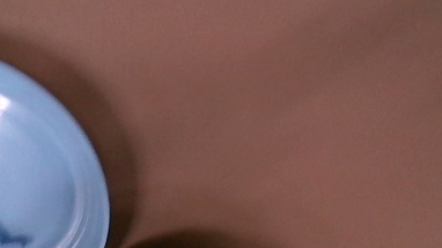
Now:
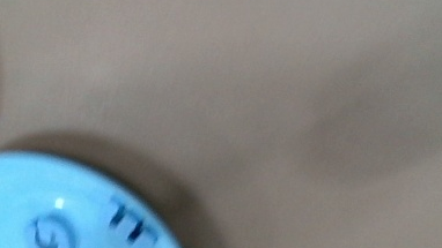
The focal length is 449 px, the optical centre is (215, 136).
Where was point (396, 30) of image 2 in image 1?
out of view
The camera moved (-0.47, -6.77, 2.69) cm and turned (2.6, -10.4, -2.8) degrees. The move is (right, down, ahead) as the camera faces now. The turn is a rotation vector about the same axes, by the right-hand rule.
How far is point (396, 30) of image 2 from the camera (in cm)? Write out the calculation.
Match in image 1: out of view, so can't triangulate
Estimated depth ≈ 21.2 cm
